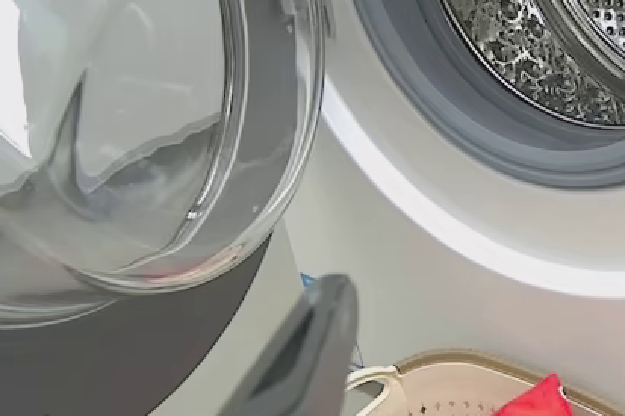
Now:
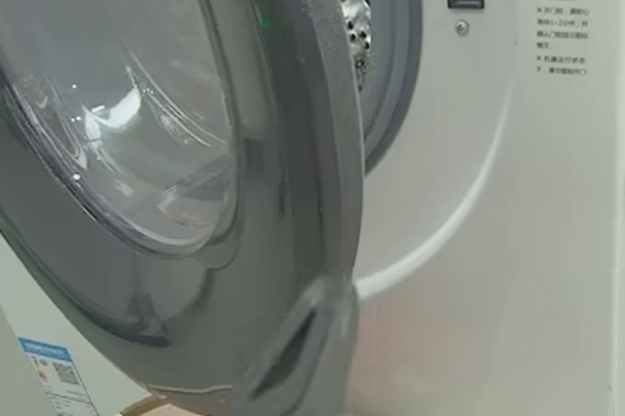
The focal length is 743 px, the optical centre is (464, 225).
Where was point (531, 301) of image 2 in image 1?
out of view
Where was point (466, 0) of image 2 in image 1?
out of view
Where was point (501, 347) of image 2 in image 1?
out of view
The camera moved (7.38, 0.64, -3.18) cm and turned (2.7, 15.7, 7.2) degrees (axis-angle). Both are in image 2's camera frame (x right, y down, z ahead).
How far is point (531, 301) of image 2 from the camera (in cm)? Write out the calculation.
In image 1: out of view, so can't triangulate
Depth ≈ 48.8 cm
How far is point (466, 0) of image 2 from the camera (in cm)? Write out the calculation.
In image 1: out of view, so can't triangulate
Depth ≈ 41.9 cm
